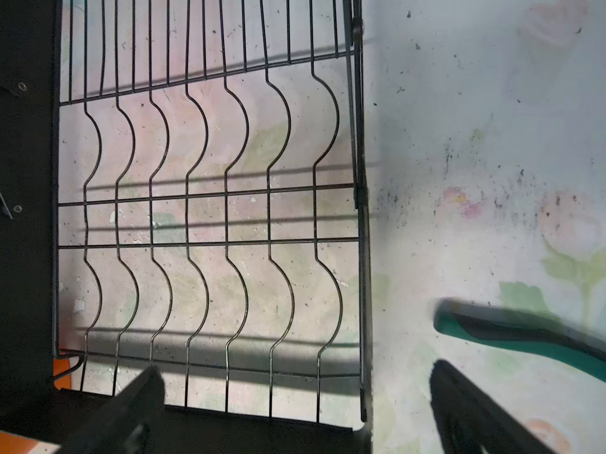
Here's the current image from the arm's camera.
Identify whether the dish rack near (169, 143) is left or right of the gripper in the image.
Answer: left
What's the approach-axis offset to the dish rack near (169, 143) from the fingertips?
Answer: approx. 8 in
